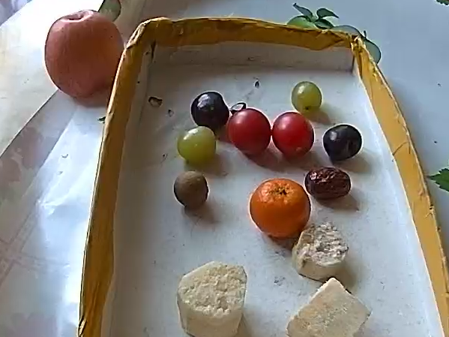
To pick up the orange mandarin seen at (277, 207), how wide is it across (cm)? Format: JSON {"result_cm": 3.6}
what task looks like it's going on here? probably sorting or picking up fruit
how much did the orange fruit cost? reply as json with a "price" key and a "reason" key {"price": null, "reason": "can't tell the price from a photo"}
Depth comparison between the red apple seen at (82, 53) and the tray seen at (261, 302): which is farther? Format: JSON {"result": "red apple"}
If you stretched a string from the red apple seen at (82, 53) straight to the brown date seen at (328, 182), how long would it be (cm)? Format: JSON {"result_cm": 20.8}
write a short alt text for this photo a shallow white box with yellow edges holds small round fruits and pale chunks, with a reddish apple on the table outside it.
